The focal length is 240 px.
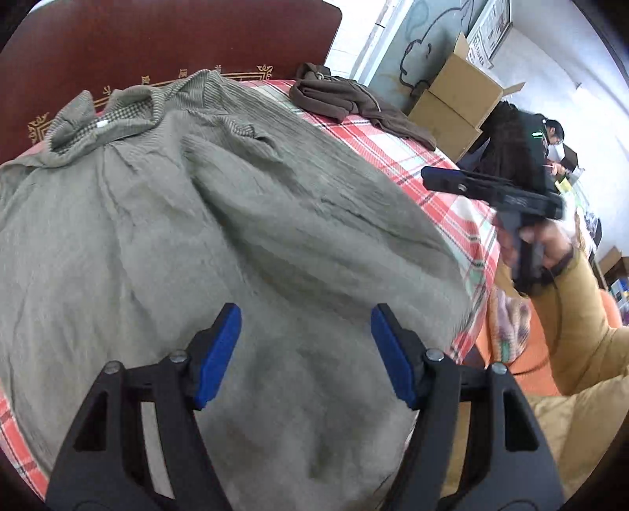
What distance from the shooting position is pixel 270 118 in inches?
11.93

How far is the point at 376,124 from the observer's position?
479 mm

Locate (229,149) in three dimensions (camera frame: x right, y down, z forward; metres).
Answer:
(-0.094, -0.124, 0.259)

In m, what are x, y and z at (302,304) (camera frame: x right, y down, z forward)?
(-0.004, 0.038, 0.179)

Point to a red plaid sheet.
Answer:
[442, 208]

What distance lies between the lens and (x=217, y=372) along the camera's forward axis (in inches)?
3.12

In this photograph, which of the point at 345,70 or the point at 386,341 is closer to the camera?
the point at 386,341

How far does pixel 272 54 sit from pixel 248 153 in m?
0.37

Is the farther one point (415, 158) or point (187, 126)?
point (415, 158)

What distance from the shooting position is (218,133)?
0.872 feet

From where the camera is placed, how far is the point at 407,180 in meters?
0.38

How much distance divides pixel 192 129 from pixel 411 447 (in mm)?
355

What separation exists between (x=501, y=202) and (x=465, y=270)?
142mm

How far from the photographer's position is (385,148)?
17.09 inches

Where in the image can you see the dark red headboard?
[157, 39]

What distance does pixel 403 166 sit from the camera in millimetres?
414

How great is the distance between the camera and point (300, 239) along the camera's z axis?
0.20 m

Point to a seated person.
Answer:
(550, 133)

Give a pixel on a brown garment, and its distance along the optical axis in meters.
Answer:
(354,102), 0.436 meters

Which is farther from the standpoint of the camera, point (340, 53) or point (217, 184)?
point (340, 53)

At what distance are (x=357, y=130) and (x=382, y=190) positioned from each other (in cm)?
24.3
